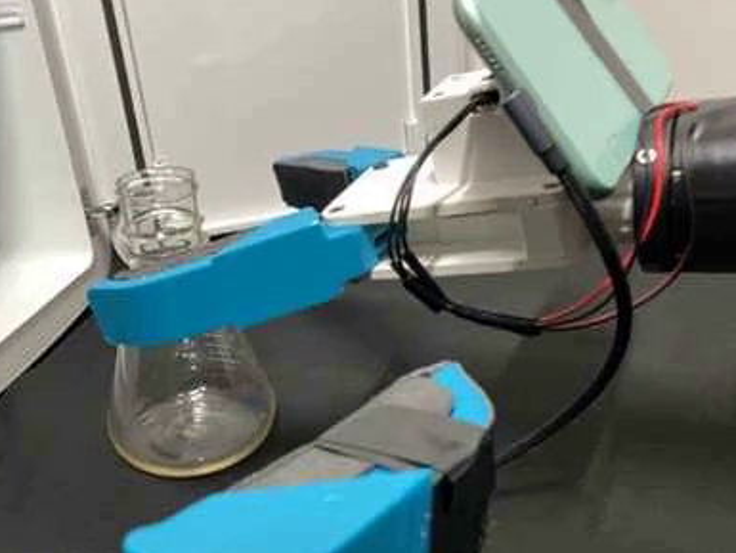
**Question:** Depth reading at the surface at 10,437 in cm?
**Answer:** 42.5 cm.

**Question:** which one is more distant the surface at 664,337 or the surface at 304,121
**Answer:** The surface at 304,121.

**Question:** How far from the camera would you say the surface at 94,150 is in cm?
**Answer:** 56.3 cm.

**Question:** Of the two, the surface at 245,456 and the surface at 50,44, which one is farther back?
**Answer:** The surface at 50,44.

**Question:** what is distance of the surface at 14,358 to the camera
Report lengths in cm.
**Answer:** 48.0 cm.

